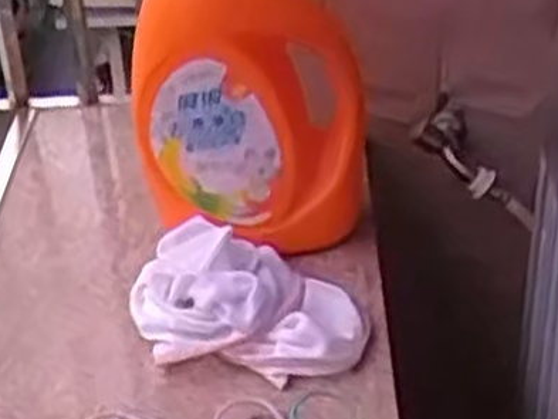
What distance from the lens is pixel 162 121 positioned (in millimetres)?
1032

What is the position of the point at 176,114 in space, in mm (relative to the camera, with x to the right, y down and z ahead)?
(-94, -87, 1025)

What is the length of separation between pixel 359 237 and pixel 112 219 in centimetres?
27.4

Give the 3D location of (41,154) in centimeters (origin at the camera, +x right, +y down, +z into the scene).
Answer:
(-28.9, -6.8, 135.4)

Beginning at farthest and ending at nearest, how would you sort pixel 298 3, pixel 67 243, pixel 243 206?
1. pixel 67 243
2. pixel 243 206
3. pixel 298 3

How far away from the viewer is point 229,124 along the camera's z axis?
1.023 m

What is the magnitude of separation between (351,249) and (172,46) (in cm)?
26.8

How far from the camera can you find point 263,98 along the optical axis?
40.08 inches

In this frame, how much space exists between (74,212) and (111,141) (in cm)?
15.1

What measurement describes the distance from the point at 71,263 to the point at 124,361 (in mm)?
160

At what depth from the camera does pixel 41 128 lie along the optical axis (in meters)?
1.397

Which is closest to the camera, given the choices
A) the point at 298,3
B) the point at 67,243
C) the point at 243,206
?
the point at 298,3

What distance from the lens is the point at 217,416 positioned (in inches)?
36.04

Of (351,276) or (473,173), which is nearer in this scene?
(351,276)

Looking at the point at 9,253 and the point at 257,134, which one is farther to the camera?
the point at 9,253

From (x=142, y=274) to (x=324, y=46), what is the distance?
10.75 inches

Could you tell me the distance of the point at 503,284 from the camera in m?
1.218

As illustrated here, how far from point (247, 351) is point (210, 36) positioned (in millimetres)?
280

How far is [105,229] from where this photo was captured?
1.196 m

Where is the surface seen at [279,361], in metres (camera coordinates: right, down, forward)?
(0.000, 0.130, 0.952)

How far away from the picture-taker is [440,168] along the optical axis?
123.3 cm

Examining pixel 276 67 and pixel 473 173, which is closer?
pixel 276 67

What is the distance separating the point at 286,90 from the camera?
3.358 feet
